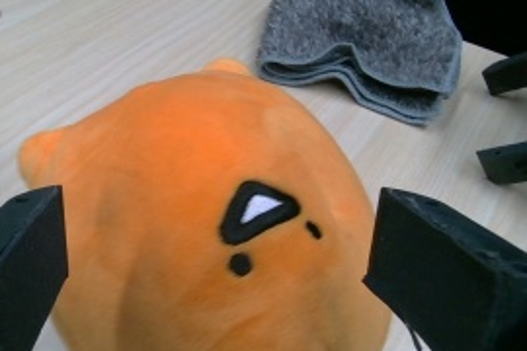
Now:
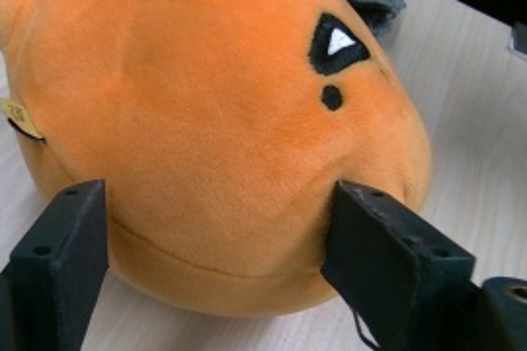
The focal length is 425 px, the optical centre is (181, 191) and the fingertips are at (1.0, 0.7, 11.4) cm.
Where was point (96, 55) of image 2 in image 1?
[79, 212]
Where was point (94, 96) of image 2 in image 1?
[74, 248]
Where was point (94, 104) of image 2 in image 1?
[73, 254]
